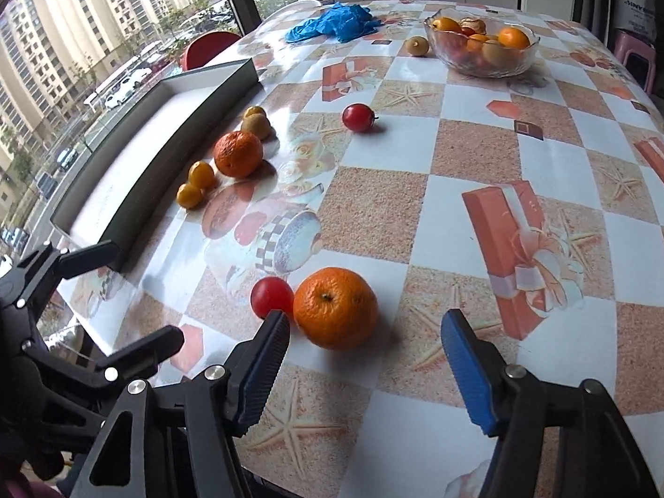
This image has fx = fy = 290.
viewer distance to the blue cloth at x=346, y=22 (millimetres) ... 330
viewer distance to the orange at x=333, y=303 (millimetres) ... 112
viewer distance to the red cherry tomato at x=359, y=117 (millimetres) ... 200
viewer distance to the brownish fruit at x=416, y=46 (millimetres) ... 265
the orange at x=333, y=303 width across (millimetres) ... 34
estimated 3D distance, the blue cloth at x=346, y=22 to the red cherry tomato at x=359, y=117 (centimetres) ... 26.3
